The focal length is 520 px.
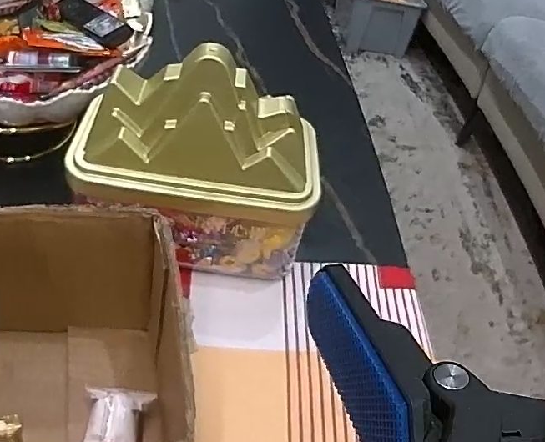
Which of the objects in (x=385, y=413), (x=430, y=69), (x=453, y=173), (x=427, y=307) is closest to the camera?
(x=385, y=413)

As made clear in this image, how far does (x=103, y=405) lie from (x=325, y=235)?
285 millimetres

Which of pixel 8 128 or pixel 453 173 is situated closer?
pixel 8 128

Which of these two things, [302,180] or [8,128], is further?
[8,128]

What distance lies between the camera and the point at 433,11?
149.8cm

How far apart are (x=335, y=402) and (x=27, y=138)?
0.428 metres

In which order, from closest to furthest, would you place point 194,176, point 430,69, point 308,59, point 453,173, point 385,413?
1. point 385,413
2. point 194,176
3. point 308,59
4. point 453,173
5. point 430,69

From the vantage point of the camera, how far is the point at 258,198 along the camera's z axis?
40.0 centimetres

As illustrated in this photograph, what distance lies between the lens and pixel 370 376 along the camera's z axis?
0.084 metres

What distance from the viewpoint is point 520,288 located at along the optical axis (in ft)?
3.492

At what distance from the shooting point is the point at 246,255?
44.4cm

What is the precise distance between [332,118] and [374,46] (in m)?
1.109

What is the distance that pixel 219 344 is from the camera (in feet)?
1.380

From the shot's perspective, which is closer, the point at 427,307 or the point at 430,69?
the point at 427,307

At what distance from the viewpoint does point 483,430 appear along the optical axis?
2.65 inches

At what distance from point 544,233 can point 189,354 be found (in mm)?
1204

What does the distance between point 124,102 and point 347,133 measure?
0.352m

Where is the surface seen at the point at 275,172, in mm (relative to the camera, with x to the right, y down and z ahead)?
(3, -37, 398)

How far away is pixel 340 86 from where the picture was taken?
0.735m

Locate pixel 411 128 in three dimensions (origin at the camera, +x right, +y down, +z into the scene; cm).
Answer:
(39.8, -24.6, 140.9)

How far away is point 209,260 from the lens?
44.7 cm

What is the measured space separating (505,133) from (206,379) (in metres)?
1.027

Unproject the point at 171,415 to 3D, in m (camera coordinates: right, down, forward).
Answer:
(-0.055, 0.119, 0.293)
